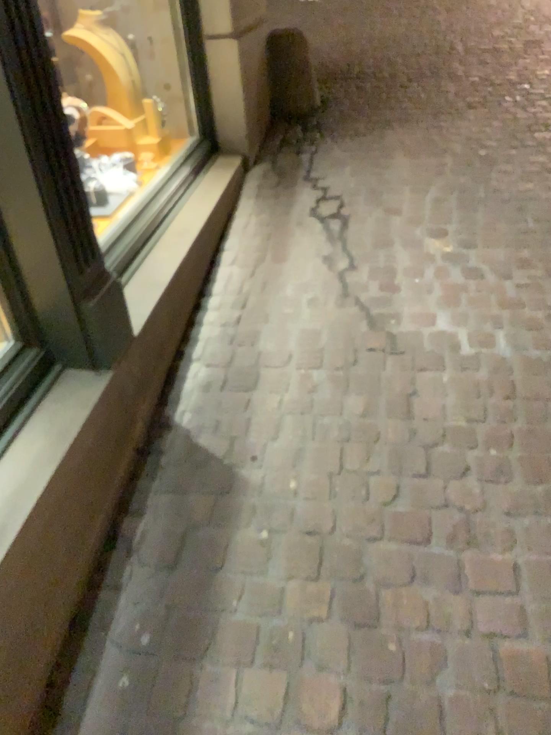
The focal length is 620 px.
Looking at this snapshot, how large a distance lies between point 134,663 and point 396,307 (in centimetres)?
140

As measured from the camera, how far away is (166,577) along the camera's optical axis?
140 centimetres

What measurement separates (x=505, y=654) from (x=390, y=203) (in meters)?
2.03

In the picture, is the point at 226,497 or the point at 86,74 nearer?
the point at 226,497

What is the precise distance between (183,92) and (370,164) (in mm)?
984

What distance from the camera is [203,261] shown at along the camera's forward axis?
8.08 ft

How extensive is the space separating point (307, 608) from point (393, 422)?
0.59 meters

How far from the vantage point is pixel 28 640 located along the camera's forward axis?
120cm

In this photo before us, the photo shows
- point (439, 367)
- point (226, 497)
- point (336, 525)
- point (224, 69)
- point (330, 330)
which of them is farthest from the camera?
point (224, 69)

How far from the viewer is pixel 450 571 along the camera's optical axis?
1.35m

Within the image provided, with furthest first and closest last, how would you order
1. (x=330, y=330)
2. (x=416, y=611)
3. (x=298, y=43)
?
(x=298, y=43) → (x=330, y=330) → (x=416, y=611)

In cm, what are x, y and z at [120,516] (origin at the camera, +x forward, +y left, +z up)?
(155, 39, -39)

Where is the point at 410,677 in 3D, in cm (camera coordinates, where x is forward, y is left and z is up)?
(118, -26, -61)

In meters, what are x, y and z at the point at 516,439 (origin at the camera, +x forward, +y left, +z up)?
(1.63, -0.64, -0.21)

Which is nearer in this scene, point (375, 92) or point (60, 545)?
point (60, 545)

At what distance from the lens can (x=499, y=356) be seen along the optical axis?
1.90 m

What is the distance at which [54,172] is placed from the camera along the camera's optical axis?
1.36m

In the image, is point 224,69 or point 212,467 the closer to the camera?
point 212,467

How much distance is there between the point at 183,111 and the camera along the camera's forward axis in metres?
3.02

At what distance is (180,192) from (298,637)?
1.96 meters

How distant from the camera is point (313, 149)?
3355mm

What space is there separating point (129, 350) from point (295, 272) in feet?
3.04

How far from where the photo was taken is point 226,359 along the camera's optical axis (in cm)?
201
